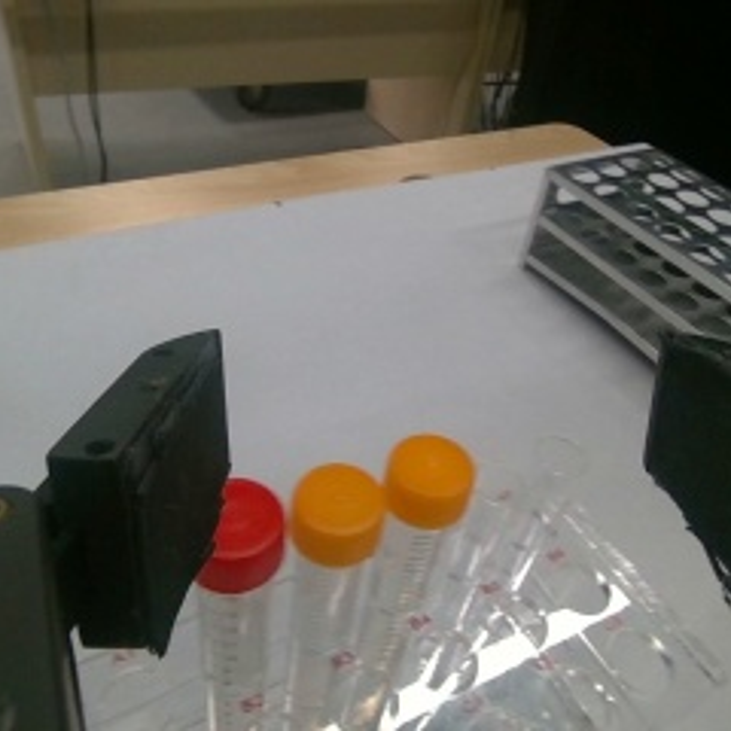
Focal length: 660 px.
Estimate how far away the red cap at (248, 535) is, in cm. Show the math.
Physical span ≈ 2.1 cm
Endpoints: (232, 593), (263, 485)
Apparent span = √((263 - 232)² + (593 - 485)²) = 112 px
Distance from the camera = focal length · physical span / apparent span = 660 · 2.1 / 112 = 12.4 cm
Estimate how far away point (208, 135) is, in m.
2.13
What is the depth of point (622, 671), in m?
0.25
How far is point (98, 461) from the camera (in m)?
0.07
